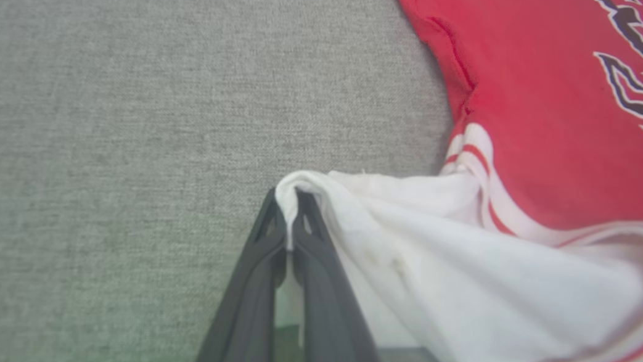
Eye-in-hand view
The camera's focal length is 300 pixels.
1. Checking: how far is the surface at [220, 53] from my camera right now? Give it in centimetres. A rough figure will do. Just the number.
12
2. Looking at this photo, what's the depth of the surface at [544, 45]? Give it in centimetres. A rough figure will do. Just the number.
16
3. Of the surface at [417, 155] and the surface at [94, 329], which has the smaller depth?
surface at [94, 329]
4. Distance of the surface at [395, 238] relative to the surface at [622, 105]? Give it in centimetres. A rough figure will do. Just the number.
14
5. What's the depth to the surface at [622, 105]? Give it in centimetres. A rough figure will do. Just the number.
15
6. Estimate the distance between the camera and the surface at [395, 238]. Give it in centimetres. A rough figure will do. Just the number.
10
